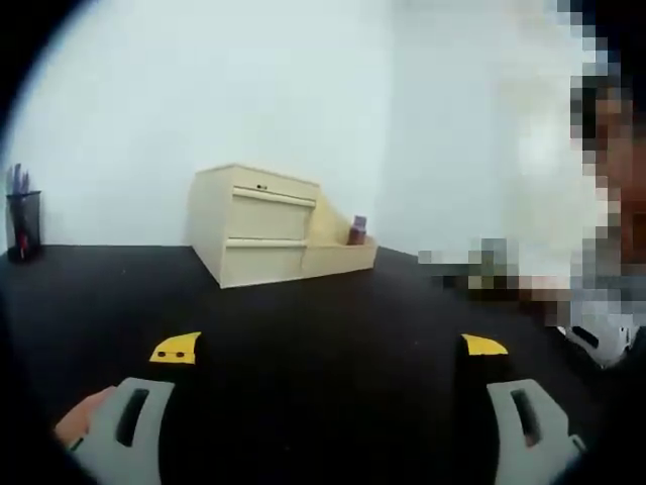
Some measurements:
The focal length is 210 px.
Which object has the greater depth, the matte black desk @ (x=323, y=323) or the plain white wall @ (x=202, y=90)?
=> the plain white wall
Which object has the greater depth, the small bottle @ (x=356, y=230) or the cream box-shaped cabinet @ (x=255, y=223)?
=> the small bottle
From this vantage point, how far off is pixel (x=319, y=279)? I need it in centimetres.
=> 34.5 centimetres
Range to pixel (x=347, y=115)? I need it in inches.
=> 24.2 inches
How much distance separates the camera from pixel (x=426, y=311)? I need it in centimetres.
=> 27.3 centimetres
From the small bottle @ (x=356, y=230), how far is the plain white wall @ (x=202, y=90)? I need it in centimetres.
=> 44.5 centimetres
